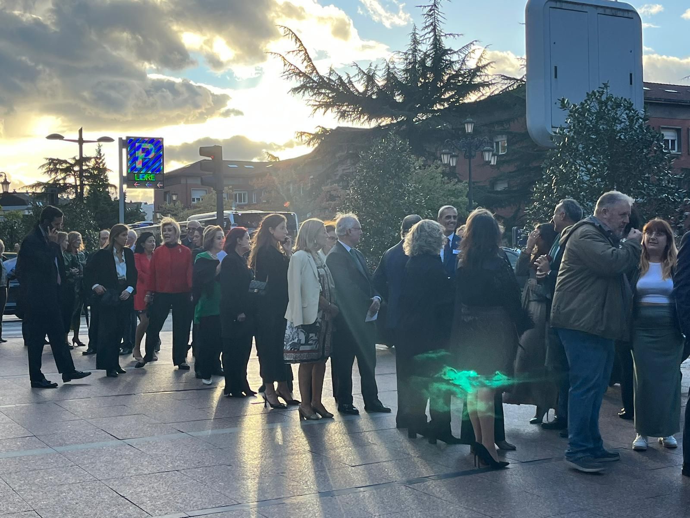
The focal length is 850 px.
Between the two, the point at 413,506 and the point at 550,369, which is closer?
the point at 413,506

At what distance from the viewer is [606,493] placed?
5328 millimetres

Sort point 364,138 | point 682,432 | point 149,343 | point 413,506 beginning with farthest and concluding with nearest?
1. point 364,138
2. point 149,343
3. point 682,432
4. point 413,506

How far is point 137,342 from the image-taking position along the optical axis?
40.0 feet

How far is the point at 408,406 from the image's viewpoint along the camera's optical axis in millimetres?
7066

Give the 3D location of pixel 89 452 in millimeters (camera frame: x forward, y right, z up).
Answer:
(6434, -1923, -1456)

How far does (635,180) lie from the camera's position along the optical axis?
470 inches

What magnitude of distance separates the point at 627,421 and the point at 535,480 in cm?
241

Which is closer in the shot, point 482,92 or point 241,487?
point 241,487

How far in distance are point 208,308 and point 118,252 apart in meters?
2.06

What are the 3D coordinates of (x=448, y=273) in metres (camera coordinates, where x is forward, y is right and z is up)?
(8.86, 1.07, -0.15)

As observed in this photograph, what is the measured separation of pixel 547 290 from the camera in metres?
7.52

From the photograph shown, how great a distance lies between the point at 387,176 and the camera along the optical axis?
20719 mm

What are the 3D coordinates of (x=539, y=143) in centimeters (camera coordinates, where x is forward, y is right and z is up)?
(1258, 286, 170)

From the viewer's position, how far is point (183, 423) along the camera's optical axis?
7.59 meters

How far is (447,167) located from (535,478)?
31705mm

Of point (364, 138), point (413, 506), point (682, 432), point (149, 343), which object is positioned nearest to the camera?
point (413, 506)

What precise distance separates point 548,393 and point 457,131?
3202 centimetres

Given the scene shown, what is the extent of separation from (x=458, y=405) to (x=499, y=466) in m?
2.65

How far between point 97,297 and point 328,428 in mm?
5183

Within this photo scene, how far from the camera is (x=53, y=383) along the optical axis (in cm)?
970

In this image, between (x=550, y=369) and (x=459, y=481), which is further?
(x=550, y=369)

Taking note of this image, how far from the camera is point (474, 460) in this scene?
6188 millimetres
